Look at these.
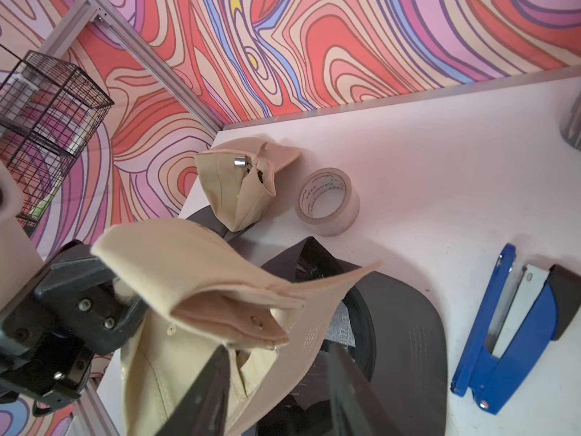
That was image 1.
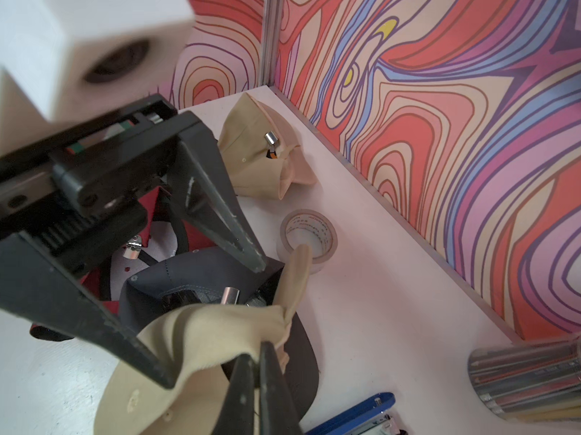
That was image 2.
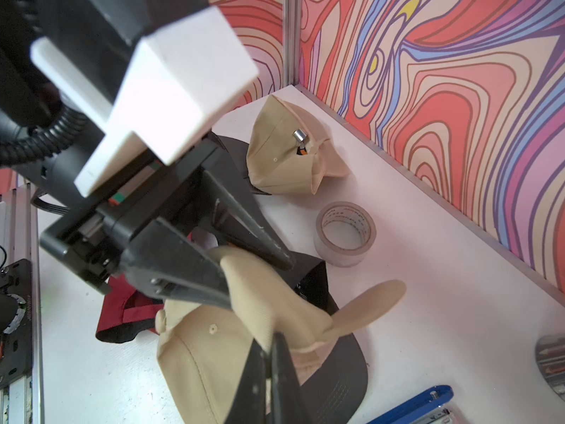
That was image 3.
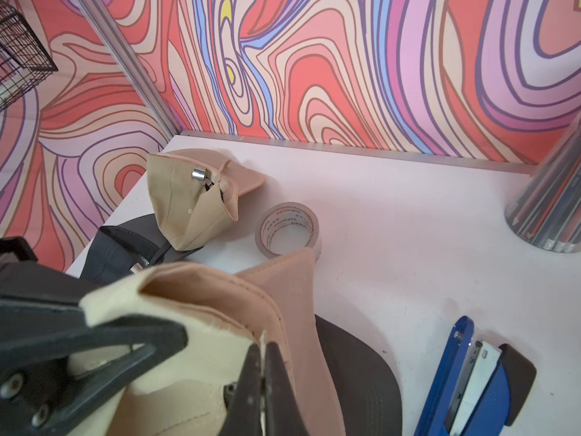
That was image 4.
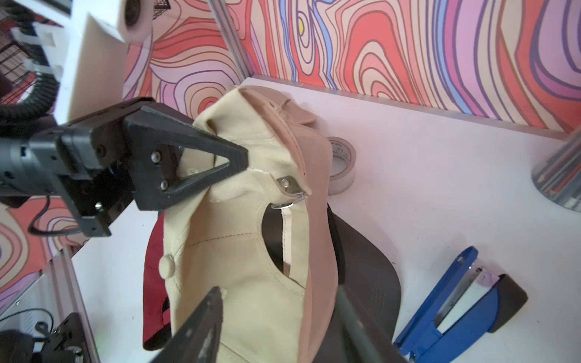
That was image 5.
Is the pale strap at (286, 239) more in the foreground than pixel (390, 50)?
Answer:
Yes.
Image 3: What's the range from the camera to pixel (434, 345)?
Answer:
35.2 centimetres.
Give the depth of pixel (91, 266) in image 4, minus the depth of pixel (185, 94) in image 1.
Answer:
-28.5 centimetres.
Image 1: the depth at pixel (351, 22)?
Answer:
40.1 centimetres.
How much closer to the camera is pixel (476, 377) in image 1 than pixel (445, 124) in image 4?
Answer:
18.4 centimetres.
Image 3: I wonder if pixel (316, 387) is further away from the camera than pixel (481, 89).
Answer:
No.
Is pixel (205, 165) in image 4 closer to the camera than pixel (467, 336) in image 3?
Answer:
No.
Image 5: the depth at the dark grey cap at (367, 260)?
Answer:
28.6 centimetres.
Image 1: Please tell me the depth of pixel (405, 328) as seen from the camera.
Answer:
28.6 centimetres.
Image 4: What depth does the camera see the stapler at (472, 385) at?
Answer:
25.6 centimetres.
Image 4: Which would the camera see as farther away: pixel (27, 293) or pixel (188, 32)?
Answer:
Pixel (188, 32).
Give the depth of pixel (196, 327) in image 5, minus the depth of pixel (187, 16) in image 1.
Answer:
-42.5 centimetres.
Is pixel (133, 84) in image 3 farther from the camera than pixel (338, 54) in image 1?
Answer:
No.
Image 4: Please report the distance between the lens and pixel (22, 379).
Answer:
8.8 centimetres.
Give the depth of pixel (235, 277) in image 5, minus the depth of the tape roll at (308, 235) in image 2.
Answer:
-28.5 centimetres.
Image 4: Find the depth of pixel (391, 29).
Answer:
35.4 centimetres.
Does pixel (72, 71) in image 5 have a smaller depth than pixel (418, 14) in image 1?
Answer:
Yes.
